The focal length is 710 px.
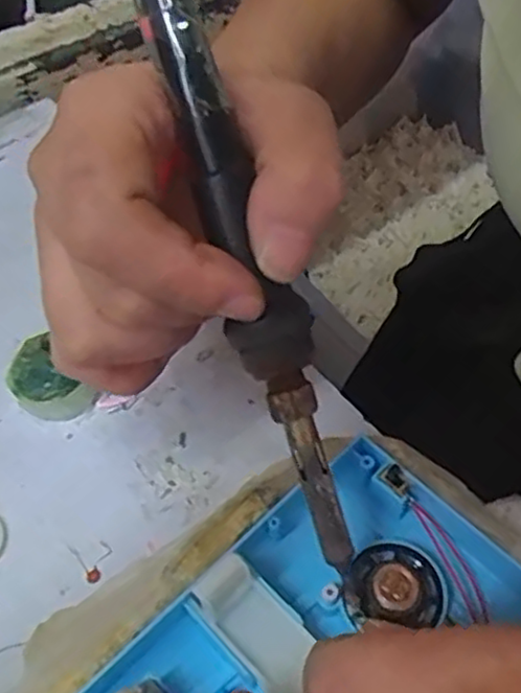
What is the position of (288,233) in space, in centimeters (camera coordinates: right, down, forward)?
(0.7, -2.8, 17.2)

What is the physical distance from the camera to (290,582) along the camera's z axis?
0.709 feet

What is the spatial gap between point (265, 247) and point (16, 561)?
0.499ft

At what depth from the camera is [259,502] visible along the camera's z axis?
218mm

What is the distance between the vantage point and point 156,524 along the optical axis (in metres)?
0.26

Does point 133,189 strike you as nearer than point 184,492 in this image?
Yes

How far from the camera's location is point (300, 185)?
0.17m

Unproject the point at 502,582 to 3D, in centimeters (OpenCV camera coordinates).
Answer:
(7.0, 6.8, 20.6)

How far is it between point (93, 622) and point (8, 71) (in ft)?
1.05

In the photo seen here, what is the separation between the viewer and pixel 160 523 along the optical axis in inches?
10.24

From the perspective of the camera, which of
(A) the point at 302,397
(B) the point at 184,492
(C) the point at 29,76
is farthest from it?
(C) the point at 29,76

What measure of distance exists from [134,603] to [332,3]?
0.819ft

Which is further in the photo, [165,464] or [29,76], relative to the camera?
[29,76]

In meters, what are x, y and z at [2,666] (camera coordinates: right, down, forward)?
(-0.080, 0.100, 0.236)

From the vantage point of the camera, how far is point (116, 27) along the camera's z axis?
0.43 m

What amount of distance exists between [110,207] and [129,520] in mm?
139

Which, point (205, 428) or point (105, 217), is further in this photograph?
point (205, 428)

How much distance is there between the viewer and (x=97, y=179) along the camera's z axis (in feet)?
0.52

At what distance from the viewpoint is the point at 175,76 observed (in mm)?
180

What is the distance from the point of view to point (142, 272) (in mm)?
160

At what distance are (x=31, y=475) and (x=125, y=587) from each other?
81mm

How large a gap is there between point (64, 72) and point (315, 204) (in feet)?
1.00

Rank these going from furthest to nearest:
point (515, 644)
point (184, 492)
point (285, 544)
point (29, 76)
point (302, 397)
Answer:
point (29, 76), point (184, 492), point (285, 544), point (302, 397), point (515, 644)
